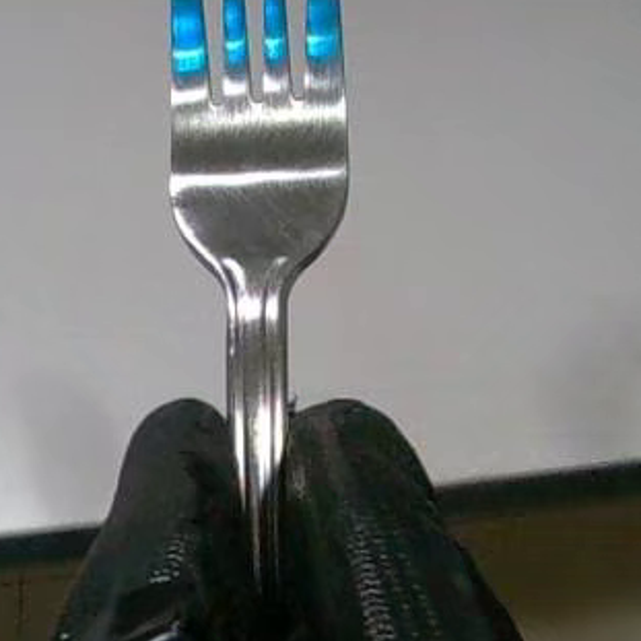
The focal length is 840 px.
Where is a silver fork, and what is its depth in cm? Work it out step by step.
Location: (260, 203)
Edge pixels: (182, 235), (332, 235)
Size in the image = 332 - 182 = 150 px
Real size: about 2.0 cm
Depth = focal length * real size / size in the image = 840 * 2.0 / 150 = 11.2 cm
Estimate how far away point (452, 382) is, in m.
0.241
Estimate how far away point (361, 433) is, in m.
0.085
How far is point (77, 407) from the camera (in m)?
0.248
